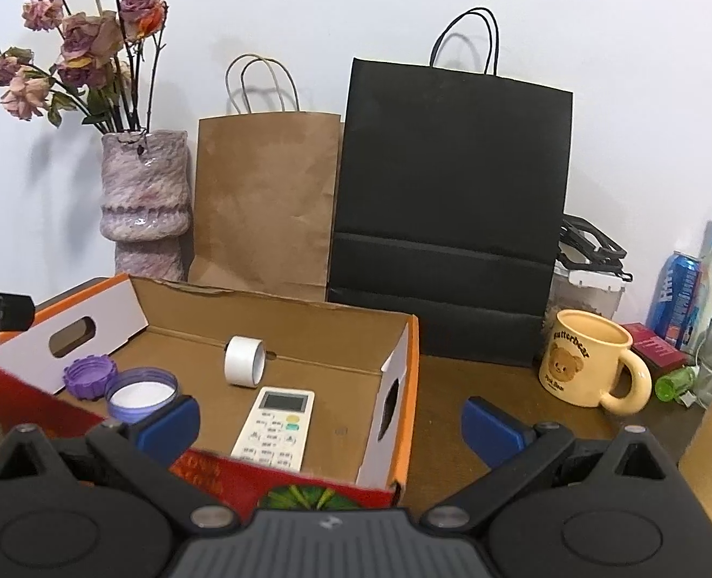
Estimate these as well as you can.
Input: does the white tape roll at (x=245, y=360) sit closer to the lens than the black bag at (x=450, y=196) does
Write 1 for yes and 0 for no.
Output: 1
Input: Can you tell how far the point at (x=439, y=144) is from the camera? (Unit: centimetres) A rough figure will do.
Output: approx. 41cm
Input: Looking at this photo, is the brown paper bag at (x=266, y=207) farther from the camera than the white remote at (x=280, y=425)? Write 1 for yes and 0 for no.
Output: 1
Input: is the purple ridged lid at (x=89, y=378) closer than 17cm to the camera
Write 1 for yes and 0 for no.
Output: 0
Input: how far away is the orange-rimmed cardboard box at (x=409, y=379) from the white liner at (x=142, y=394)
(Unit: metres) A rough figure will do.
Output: approx. 0.22m
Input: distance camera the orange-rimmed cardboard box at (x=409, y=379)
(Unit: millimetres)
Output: approx. 263mm
